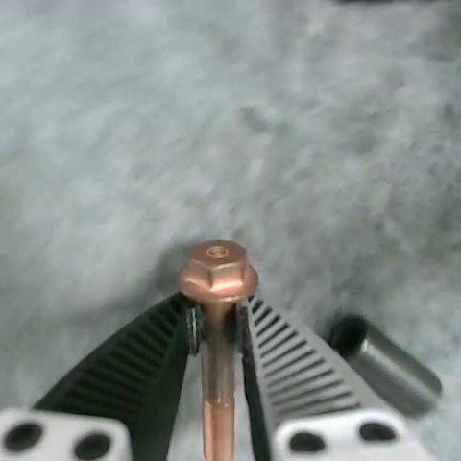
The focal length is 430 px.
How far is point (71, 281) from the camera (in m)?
0.138
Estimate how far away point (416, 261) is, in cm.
12.6
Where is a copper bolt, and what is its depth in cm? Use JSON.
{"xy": [217, 270], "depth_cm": 11.0}
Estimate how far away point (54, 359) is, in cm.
15.5
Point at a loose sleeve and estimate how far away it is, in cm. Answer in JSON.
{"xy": [385, 359], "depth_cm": 13.1}
